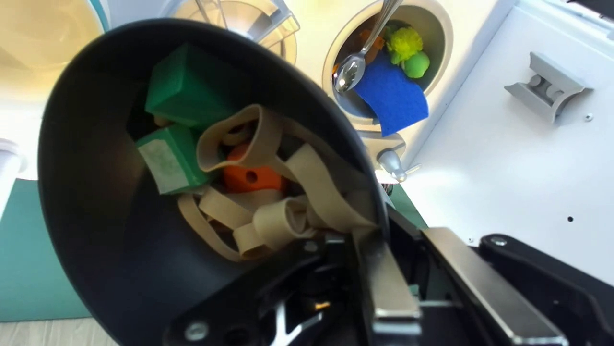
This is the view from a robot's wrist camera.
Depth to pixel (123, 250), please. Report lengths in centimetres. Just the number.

19.9

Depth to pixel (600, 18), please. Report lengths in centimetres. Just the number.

34.4

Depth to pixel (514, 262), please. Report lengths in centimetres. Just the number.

10.2

